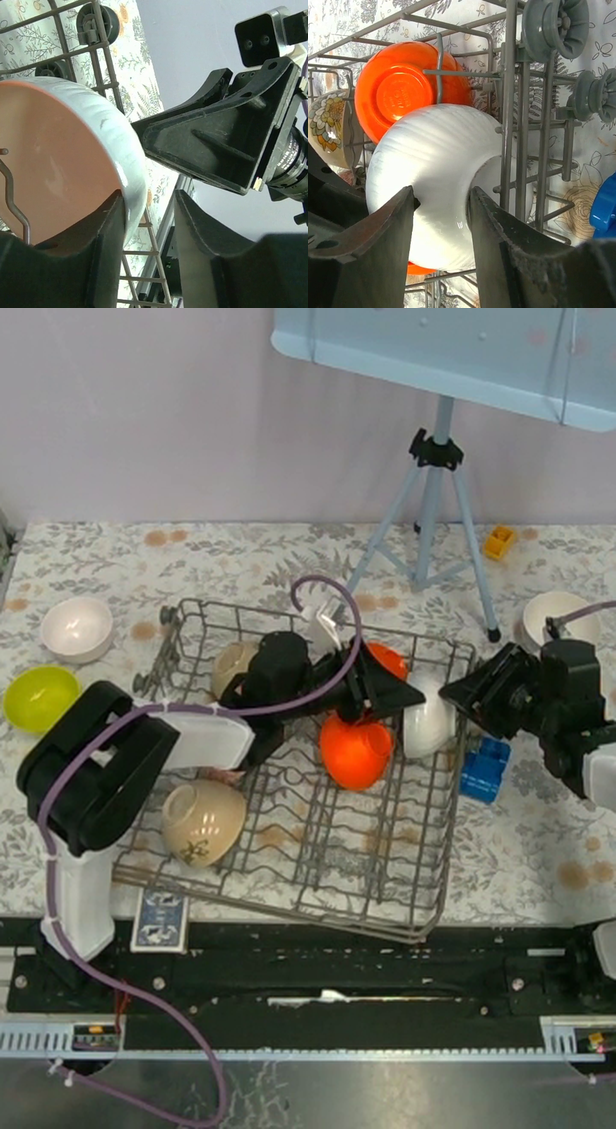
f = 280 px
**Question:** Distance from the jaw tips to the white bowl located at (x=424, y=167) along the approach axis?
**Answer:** 1.5 cm

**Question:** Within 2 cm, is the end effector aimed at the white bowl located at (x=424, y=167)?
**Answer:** yes

